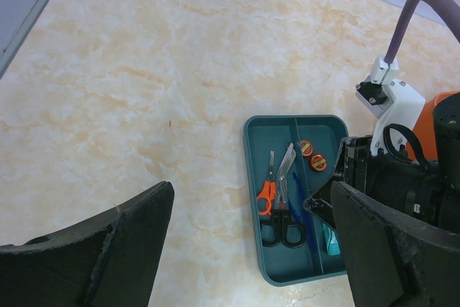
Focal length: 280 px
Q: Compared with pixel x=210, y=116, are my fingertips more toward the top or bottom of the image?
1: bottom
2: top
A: 1: bottom
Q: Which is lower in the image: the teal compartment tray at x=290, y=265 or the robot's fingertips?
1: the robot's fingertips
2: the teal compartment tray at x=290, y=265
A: 2: the teal compartment tray at x=290, y=265
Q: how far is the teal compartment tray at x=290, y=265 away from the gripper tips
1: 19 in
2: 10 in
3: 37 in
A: 2: 10 in
